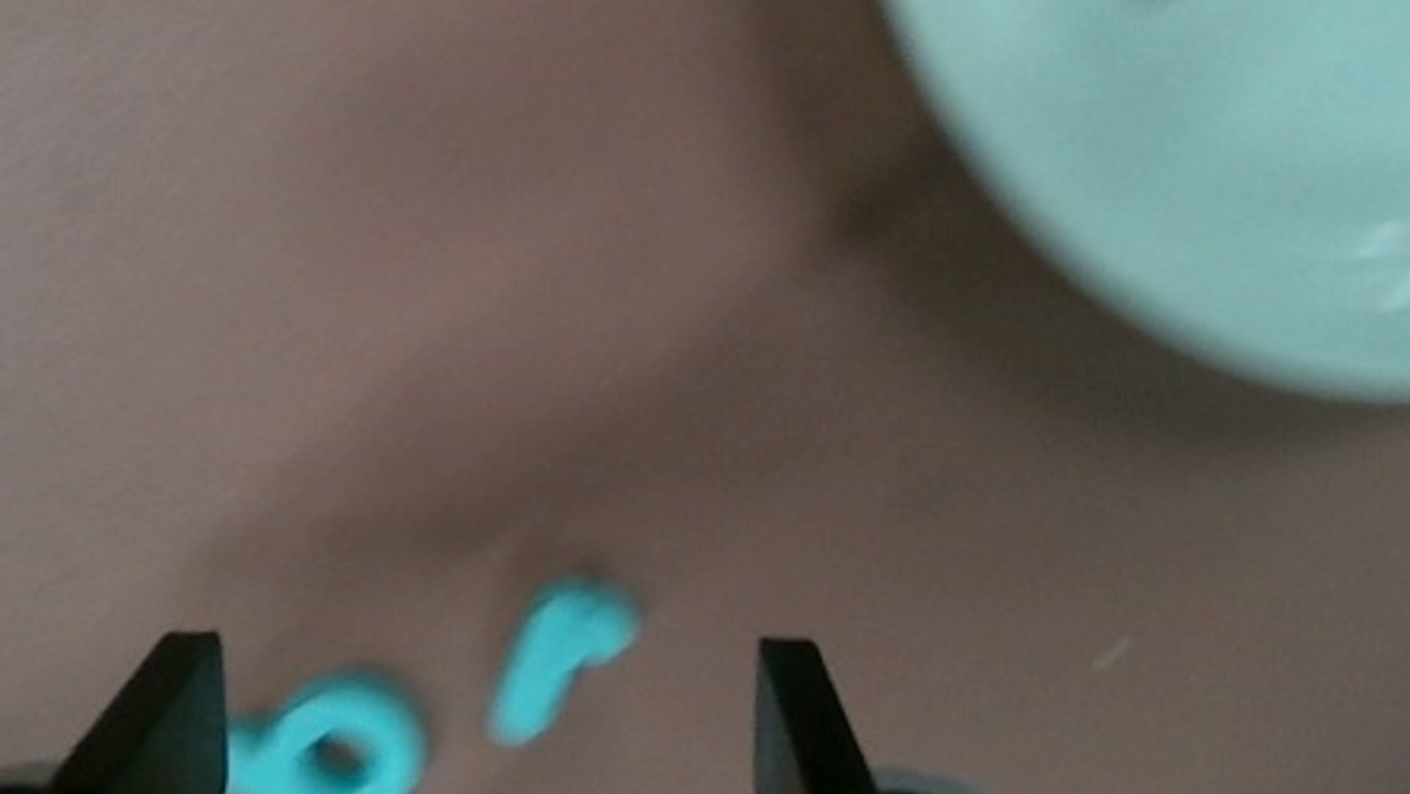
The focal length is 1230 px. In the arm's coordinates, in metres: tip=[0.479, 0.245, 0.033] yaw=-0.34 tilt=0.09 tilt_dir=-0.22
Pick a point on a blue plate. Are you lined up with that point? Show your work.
Blue plate: pixel (1303, 150)
Going straight down, the gripper lands at: (490, 577)
Error right in the image ≈ 0.136 m
Error up in the image ≈ 0.068 m
Image right, in the arm's axes = (cos(yaw), sin(yaw)) = (cos(-0.34), sin(-0.34)) = (0.943, -0.333)
Image up, in the arm's axes = (-sin(yaw), cos(yaw)) = (0.333, 0.943)
Move = error right × image right + error up × image up = 0.136 × (0.943, -0.333) + 0.068 × (0.333, 0.943) = (0.151, 0.019) m
Target = tip + move = (0.479, 0.245) + (0.151, 0.019) = (0.630, 0.264) m
Distance to move = √(0.151² + 0.019²) = 0.152 m
Lined up (within 0.02 m)? 0.152 ≥ 0.02, so no
